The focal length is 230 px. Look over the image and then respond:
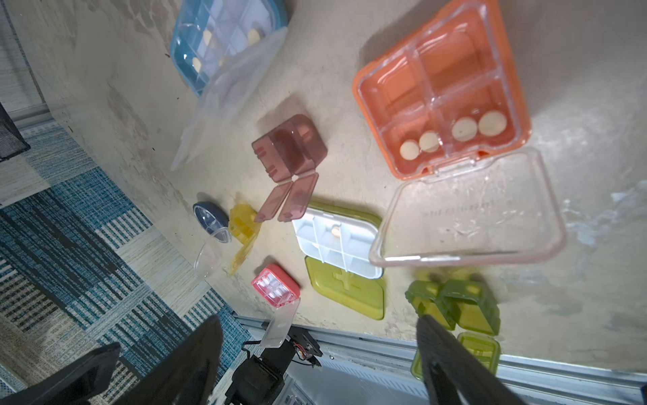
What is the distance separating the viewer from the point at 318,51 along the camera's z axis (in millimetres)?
146

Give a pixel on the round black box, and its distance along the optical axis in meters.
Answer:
(208,216), 0.349 meters

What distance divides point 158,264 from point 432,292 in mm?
761

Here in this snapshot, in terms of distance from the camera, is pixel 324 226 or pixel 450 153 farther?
pixel 324 226

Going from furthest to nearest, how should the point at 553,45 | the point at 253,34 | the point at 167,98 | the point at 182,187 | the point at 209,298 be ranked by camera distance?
the point at 209,298, the point at 182,187, the point at 167,98, the point at 253,34, the point at 553,45

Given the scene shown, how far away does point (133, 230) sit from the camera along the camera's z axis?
2.172 ft

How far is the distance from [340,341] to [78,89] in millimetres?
604

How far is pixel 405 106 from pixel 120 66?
1.125 ft

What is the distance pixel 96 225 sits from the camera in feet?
2.028

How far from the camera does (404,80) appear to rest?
124 mm

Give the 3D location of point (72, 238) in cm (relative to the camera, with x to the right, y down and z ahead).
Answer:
(-63.6, 9.2, 58.4)

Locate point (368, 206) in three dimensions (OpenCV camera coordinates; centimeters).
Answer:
(4.2, 0.5, 19.6)

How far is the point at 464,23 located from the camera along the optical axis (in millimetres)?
102

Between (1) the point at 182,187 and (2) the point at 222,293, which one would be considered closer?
(1) the point at 182,187

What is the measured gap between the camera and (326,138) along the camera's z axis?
7.09 inches

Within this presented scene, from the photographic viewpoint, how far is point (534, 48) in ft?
0.321

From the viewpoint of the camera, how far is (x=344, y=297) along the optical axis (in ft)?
0.937

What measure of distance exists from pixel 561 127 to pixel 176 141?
36.7 cm
